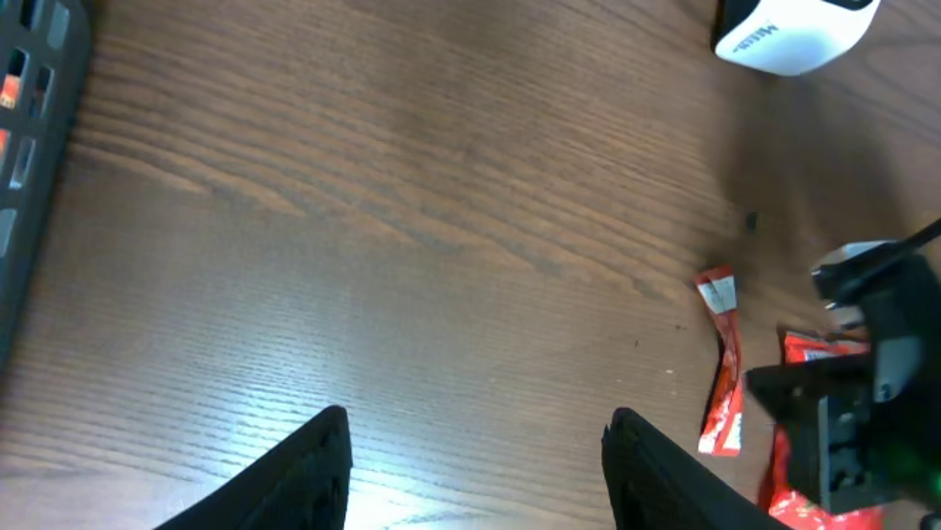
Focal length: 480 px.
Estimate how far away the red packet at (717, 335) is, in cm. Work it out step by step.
Real span ≈ 15.3 cm
Opposite edges: (716, 268), (721, 455)
Apparent span = √((721 - 716)² + (455 - 268)²) = 187 px
Distance = focal length · real span / apparent span = 480 · 15.3 / 187 = 39.3 cm
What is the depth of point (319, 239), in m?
0.314
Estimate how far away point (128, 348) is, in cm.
29.2
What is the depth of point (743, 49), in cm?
35.9
